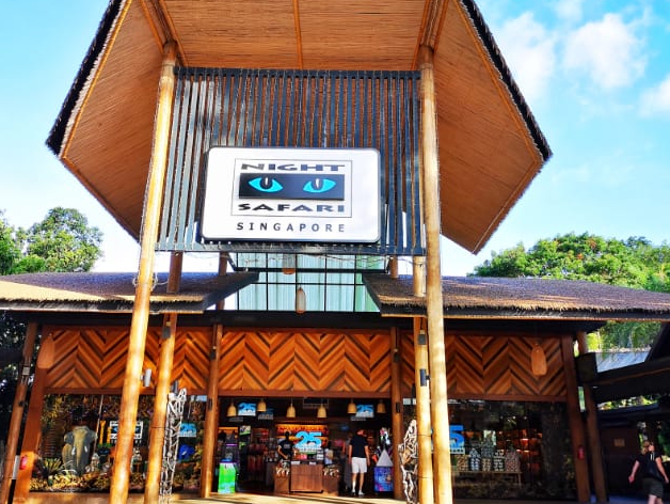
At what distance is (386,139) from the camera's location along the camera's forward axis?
7706 millimetres

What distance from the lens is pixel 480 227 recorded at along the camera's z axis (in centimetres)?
1130

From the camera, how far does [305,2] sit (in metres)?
7.33

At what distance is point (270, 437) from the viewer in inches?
513

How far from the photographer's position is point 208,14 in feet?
24.5

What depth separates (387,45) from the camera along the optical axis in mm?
8060

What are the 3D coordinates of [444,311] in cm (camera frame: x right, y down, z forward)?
(157, 85, 762)

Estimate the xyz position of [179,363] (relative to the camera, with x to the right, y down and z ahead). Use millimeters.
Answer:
(-3288, 2361, 11152)

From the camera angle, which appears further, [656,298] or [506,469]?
[506,469]

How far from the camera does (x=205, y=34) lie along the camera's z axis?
25.6ft

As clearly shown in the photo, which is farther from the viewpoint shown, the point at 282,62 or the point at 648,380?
the point at 648,380

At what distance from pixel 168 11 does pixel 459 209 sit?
6667 millimetres

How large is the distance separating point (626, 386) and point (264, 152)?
8390 mm

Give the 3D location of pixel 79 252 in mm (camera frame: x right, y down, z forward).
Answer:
(-9621, 22, 19854)

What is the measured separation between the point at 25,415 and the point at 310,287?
9808 mm

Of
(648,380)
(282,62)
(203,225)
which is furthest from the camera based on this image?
(648,380)

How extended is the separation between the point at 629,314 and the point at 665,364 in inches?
75.7

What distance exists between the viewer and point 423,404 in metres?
7.57

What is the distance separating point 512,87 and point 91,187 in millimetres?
7151

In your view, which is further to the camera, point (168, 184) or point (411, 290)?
point (411, 290)

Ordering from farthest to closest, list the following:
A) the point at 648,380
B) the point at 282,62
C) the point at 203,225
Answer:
1. the point at 648,380
2. the point at 282,62
3. the point at 203,225

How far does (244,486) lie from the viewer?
1279cm

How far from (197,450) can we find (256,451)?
3.15 m
